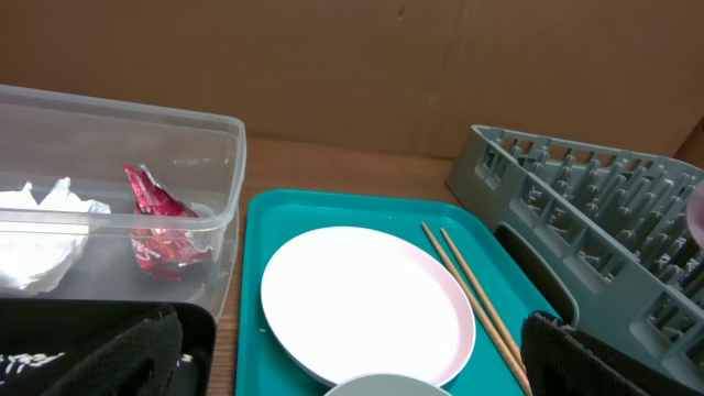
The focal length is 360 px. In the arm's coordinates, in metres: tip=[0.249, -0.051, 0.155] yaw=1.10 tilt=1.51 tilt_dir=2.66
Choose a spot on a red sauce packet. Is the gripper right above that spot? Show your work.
Red sauce packet: pixel (169, 251)
Going straight down, the gripper lands: below the image
Gap right in the image ~ -0.097 m
Gap up in the image ~ 0.112 m
Image right, in the arm's axes = (cos(yaw), sin(yaw)) = (cos(1.10), sin(1.10)) = (0.454, 0.891)
Image up, in the arm's axes = (-sin(yaw), cos(yaw)) = (-0.891, 0.454)
Move = gap right * image right + gap up * image up = -0.097 * (0.454, 0.891) + 0.112 * (-0.891, 0.454) = (-0.144, -0.036) m
Target = tip + move = (0.249, -0.051) + (-0.144, -0.036) = (0.105, -0.087) m
Length of the move = sqrt((-0.144)**2 + (-0.036)**2) = 0.148 m
Lined up (within 0.02 m)? 0.148 >= 0.02, so no
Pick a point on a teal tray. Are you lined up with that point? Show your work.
Teal tray: pixel (289, 212)
Going straight down, the gripper lands: below the image
Gap right in the image ~ -0.038 m
Gap up in the image ~ 0.294 m
Image right, in the arm's axes = (cos(yaw), sin(yaw)) = (cos(1.10), sin(1.10)) = (0.454, 0.891)
Image up, in the arm's axes = (-sin(yaw), cos(yaw)) = (-0.891, 0.454)
Move = gap right * image right + gap up * image up = -0.038 * (0.454, 0.891) + 0.294 * (-0.891, 0.454) = (-0.279, 0.100) m
Target = tip + move = (0.249, -0.051) + (-0.279, 0.100) = (-0.030, 0.049) m
Length of the move = sqrt((-0.279)**2 + 0.100**2) = 0.296 m
Lined up (within 0.02 m)? 0.296 >= 0.02, so no
